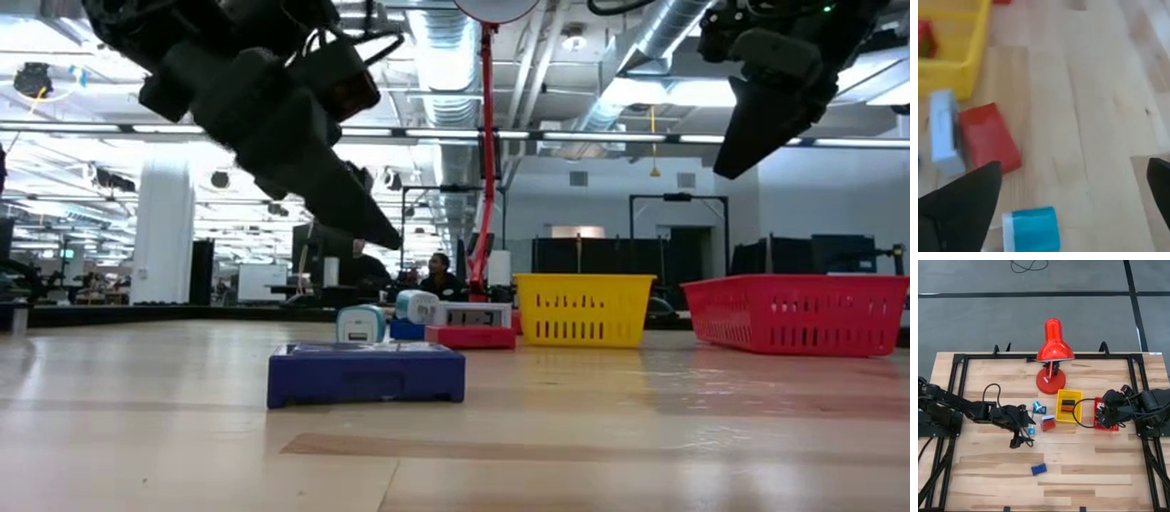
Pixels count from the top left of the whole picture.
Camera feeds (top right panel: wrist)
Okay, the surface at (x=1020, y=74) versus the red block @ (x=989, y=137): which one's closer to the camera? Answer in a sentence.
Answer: The red block @ (x=989, y=137) is nearer the lens.
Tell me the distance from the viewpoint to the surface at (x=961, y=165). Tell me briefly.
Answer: Around 17.2 centimetres.
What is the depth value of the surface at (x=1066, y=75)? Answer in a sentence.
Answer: The camera is 25.2 centimetres from the surface at (x=1066, y=75).
